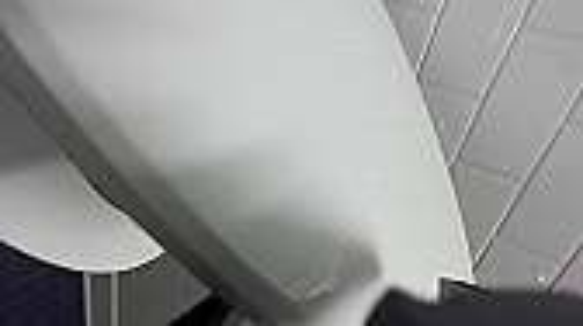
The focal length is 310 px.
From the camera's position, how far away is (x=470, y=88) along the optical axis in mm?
362

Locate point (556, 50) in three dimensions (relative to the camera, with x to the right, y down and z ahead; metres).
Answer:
(0.286, -0.129, 0.325)

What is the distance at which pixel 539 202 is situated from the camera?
1.187 feet

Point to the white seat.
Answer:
(53, 209)

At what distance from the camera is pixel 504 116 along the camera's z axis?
0.36 m

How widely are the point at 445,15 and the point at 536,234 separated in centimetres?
27.8

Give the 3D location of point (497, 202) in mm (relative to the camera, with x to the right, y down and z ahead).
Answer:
(253, 37, 369)

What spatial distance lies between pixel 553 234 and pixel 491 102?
170mm

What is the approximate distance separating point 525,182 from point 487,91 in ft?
0.38

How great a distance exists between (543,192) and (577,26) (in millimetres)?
179

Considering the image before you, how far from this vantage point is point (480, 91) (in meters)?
0.36

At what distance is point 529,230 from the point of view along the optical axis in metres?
0.36

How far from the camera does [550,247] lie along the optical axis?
35.5 centimetres

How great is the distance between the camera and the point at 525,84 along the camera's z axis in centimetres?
34.4

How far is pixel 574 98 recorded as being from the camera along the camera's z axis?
32.8 centimetres
